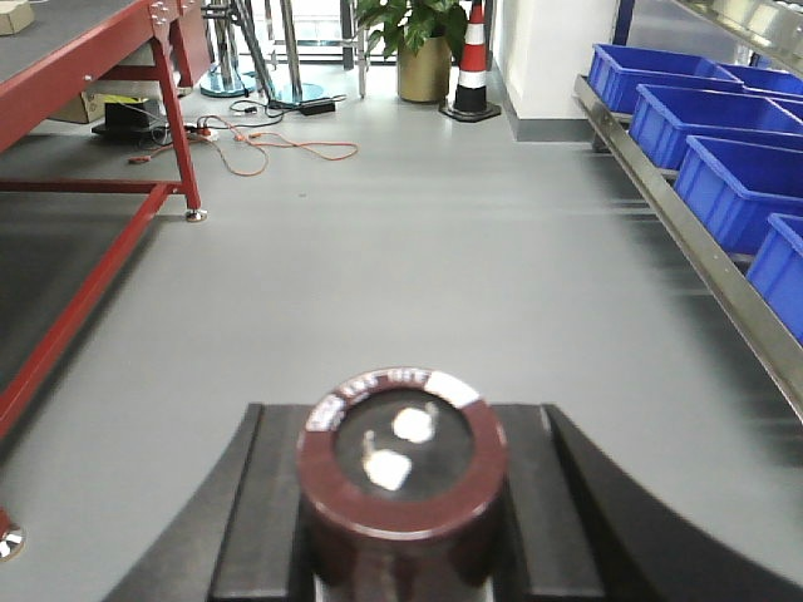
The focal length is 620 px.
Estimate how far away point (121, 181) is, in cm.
238.2
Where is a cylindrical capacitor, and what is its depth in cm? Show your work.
Pixel: (403, 448)
Edges: (301, 484), (502, 484)
Size in the image = 502 - 301 = 201 px
Actual size ≈ 2.9 cm
Distance from the camera = focal length * actual size / size in the image = 620 * 2.9 / 201 = 8.9 cm
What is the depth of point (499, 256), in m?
2.117
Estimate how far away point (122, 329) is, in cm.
184.6
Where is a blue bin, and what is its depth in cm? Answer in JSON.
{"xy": [732, 182], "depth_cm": 137.7}
